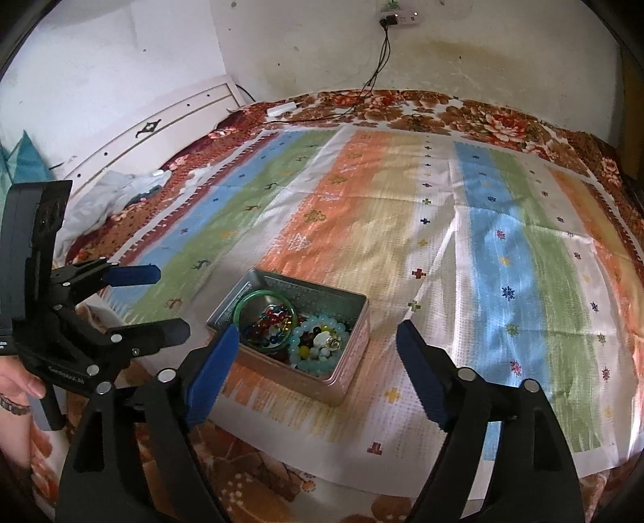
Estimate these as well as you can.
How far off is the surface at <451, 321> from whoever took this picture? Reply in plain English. Roughly 0.249 meters.
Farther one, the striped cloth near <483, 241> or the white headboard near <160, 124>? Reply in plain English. The white headboard is deeper.
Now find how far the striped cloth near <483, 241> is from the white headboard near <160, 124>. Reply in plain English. 1.225 meters or so.
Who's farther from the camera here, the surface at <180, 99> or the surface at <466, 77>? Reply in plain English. Looks like the surface at <180, 99>.
